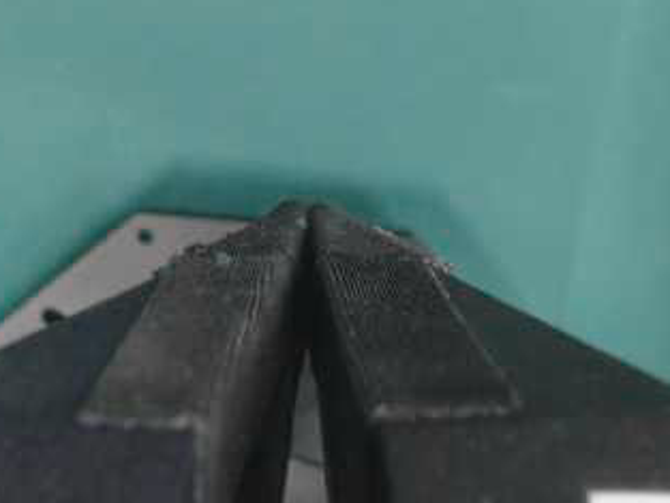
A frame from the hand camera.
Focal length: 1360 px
**Report the depth value at the spot at pixel <142, 230>. I need it in cm.**
42.2 cm

**Find the depth of the spot at pixel <504, 58>. I need it in cm.**
42.3 cm

**distance from camera to the spot at pixel <544, 219>? I need it in cm.**
44.0 cm

**If I'm looking through this camera, how far away is the spot at pixel <349, 191>? I need it in cm.**
43.3 cm

**camera to the spot at pixel <561, 43> distance pls
I need it in cm.**
42.2 cm

**How much is the distance from the spot at pixel <561, 43> to the spot at pixel <544, 219>? I need it in cm.**
5.7 cm

**Depth estimate for the spot at pixel <555, 84>, please. I need it in cm.**
42.6 cm

